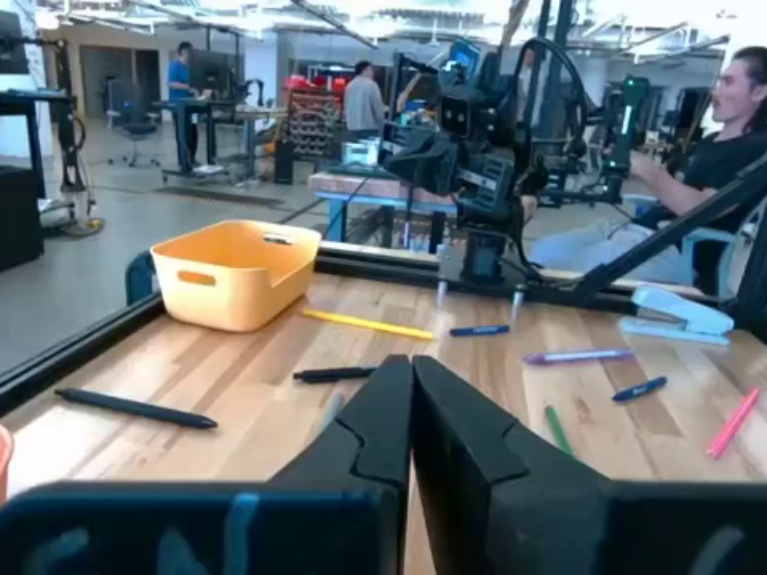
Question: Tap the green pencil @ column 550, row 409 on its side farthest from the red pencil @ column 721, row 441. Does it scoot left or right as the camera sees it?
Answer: Right.

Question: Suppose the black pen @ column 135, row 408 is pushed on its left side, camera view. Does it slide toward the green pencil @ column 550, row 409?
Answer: Yes.

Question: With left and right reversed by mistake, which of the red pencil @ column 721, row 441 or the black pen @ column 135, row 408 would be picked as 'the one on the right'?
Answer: The black pen.

